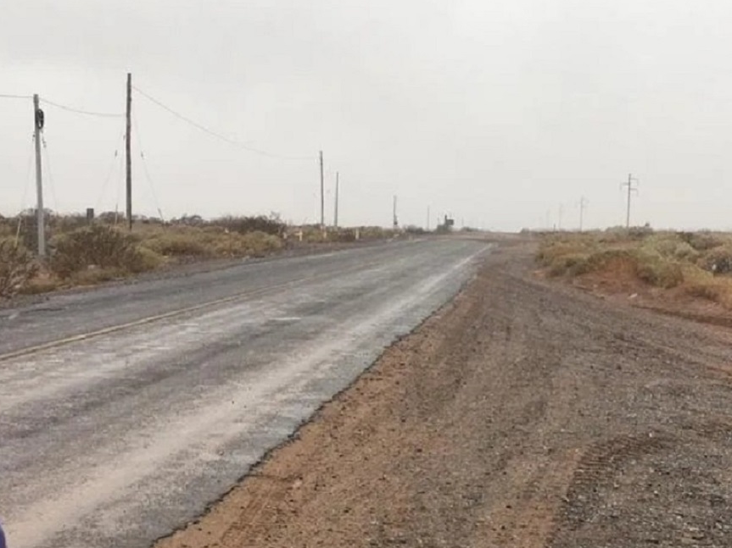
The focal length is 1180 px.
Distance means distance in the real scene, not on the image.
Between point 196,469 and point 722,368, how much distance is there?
932 cm

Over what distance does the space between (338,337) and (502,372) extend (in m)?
4.51

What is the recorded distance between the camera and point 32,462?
850 cm

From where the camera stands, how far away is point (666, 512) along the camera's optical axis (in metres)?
6.93

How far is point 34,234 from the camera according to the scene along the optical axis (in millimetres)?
57965

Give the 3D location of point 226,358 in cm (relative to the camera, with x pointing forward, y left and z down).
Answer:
(1472, 171, 106)

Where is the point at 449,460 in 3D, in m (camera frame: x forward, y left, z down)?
(8.63, -0.62, 1.39)

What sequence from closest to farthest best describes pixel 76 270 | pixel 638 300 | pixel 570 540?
1. pixel 570 540
2. pixel 638 300
3. pixel 76 270

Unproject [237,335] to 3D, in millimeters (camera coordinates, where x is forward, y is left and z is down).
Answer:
(17481, 1860, 923)

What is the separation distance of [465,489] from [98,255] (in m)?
31.8

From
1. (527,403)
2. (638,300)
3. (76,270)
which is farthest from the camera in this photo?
(76,270)

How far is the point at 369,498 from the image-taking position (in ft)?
24.5

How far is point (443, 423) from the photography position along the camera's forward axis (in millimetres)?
10252

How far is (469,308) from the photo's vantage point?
2374 cm

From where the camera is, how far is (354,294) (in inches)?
1079

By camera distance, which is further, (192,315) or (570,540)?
(192,315)

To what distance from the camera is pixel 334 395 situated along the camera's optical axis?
38.8 ft

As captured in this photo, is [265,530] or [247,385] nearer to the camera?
[265,530]

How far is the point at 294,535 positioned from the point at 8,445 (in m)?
3.36

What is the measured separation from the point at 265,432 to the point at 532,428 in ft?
7.38

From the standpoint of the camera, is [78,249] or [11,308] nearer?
[11,308]

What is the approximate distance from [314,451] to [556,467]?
1.92 meters

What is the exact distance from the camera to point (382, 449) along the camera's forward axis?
9.07m
